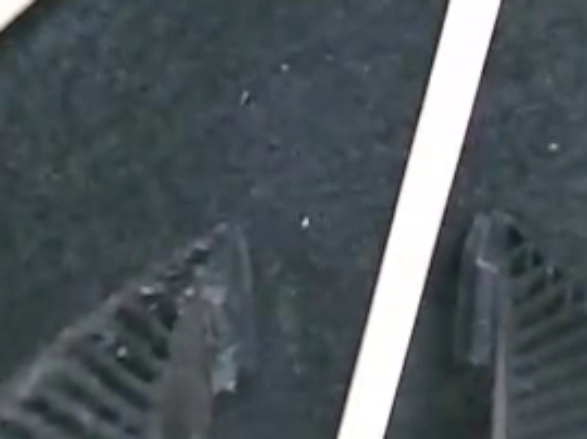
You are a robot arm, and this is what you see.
Euclidean the surface at column 572, row 157–the single chopstick near column 468, row 57 ... 0.02m
lens-to-single chopstick near column 468, row 57 distance ... 0.12m
depth gap the surface at column 427, row 372 vs the surface at column 570, row 368 ... 0.03m
measured depth of the surface at column 194, row 9 ... 0.12m
the surface at column 572, row 157 camera depth ... 0.12m
the surface at column 455, row 420 z-depth ... 0.13m
